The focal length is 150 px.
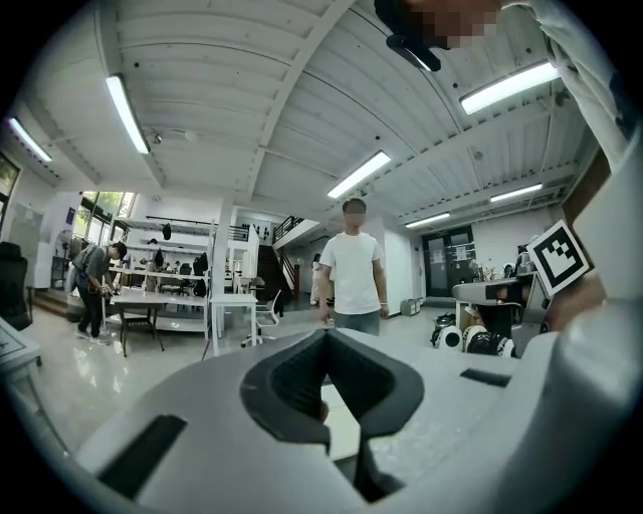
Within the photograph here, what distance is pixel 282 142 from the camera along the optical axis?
1798 millimetres

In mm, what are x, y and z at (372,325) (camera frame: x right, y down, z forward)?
(402, 573, 1140)

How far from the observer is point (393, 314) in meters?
3.694

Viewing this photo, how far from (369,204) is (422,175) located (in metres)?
1.427

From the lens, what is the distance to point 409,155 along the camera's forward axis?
1.957 metres

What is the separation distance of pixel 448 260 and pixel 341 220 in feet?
13.902

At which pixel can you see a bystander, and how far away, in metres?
(354, 271), 1.170 metres

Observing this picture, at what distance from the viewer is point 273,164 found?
7.276ft

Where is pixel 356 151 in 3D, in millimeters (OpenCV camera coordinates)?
(503, -1571, 1996)

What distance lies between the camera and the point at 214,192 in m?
2.597

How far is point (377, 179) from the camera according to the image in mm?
2613

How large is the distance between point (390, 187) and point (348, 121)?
1750 millimetres

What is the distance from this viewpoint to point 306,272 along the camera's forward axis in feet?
18.656

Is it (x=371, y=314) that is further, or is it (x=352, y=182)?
(x=352, y=182)

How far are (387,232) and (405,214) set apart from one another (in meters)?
0.871

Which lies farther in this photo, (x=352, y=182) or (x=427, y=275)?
(x=427, y=275)

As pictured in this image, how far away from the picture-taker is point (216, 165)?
2016 millimetres

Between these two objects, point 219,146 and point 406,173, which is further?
point 406,173
